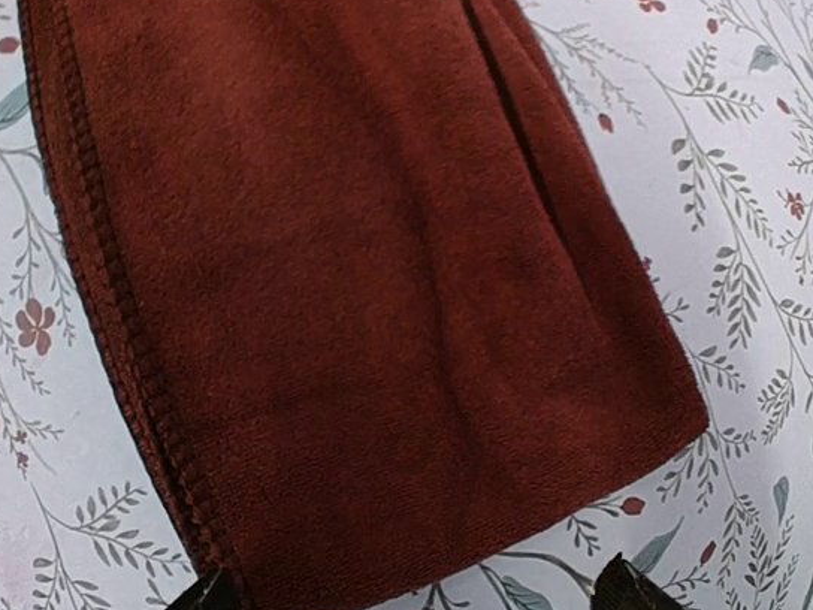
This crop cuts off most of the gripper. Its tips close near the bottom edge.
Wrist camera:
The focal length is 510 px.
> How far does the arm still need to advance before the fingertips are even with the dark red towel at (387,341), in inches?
1.8 in.
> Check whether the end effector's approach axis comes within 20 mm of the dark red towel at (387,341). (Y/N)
N
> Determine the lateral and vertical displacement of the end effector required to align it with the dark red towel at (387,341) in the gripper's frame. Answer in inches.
Left by 0.3 in, up by 1.4 in.
